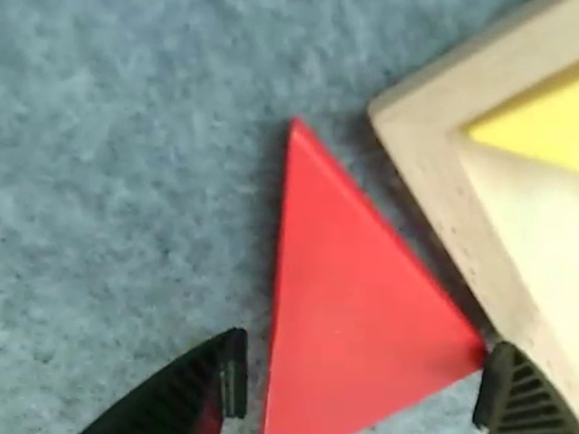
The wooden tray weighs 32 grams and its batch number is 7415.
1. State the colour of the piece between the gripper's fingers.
Red
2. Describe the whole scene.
A red triangular piece lies between two black gripper fingers on a mottled grey-blue surface. To its right is part of a light wooden tray with a yellow piece inside it.
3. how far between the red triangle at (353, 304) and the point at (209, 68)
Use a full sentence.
The real-world distance between the red triangle at (353, 304) and the point at (209, 68) is approximately 51 millimetres.
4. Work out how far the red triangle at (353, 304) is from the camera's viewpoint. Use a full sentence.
The red triangle at (353, 304) has a depth from the camera of 105 millimetres.
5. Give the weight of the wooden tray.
32 grams
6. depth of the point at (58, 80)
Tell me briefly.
The camera depth at the point at (58, 80) is 97 millimetres.
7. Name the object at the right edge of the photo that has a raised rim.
A wooden tray or frame
